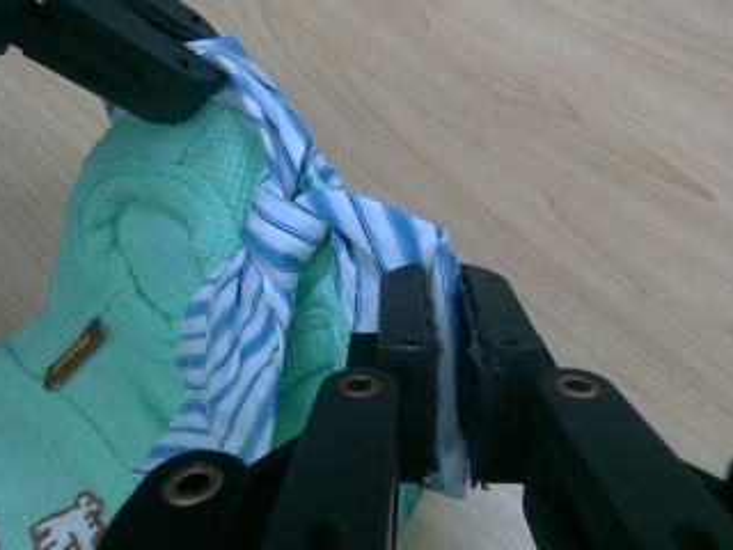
By my estimate, the surface at (x=676, y=95) is 24.3 cm from the camera.
By my estimate, the surface at (x=237, y=402) is 10.8 cm from the camera.
By my estimate, the surface at (x=106, y=120) is 26.3 cm from the camera.
By my estimate, the surface at (x=282, y=113) is 12.2 cm from the camera.
By my estimate, the surface at (x=314, y=216) is 10.1 cm from the camera.
By my estimate, the surface at (x=658, y=521) is 4.5 cm from the camera.
Measured from the camera, the surface at (x=711, y=422) is 17.5 cm away.
